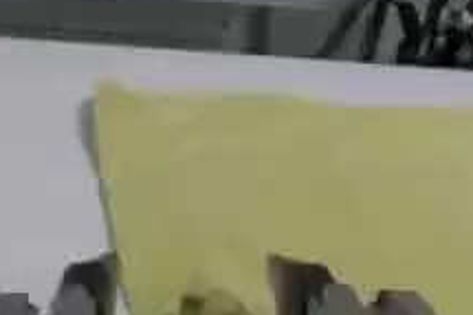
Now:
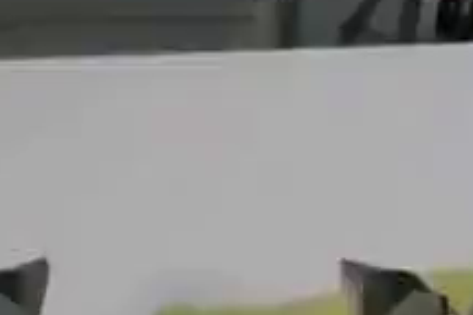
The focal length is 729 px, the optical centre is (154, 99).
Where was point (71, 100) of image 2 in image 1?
[42, 79]
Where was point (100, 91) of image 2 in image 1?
[69, 74]
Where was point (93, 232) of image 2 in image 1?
[53, 189]
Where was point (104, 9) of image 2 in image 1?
[77, 22]
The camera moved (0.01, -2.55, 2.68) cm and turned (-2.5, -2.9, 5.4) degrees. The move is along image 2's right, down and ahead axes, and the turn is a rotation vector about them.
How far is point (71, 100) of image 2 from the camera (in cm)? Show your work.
Same point in image 1: (42, 79)
Lens distortion: small
With the camera's turn undone = (42, 79) rotated by (2.5, 2.9, -5.4) degrees = (76, 56)
Disparity in y = 56 − 100 = -44 px
Pixels from centre = 56 − 99 = -43 px
Depth = (focal length × move down − pixels from centre × move ahead) / disparity = (729 × (-2.55) − (-43) × 2.68) / (-44) = (-1858.95 − (-115.24)) / (-44) = -1743.71 / (-44) = 39.6 cm
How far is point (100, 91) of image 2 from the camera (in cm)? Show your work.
Same point in image 1: (69, 74)
Lens distortion: small
With the camera's turn undone = (69, 74) rotated by (2.5, 2.9, -5.4) degrees = (103, 49)
Disparity in y = 49 − 91 = -42 px
Pixels from centre = 49 − 99 = -50 px
Depth = (focal length × move down − pixels from centre × move ahead) / disparity = (729 × (-2.55) − (-50) × 2.68) / (-42) = (-1858.95 − (-134)) / (-42) = -1724.95 / (-42) = 41.1 cm
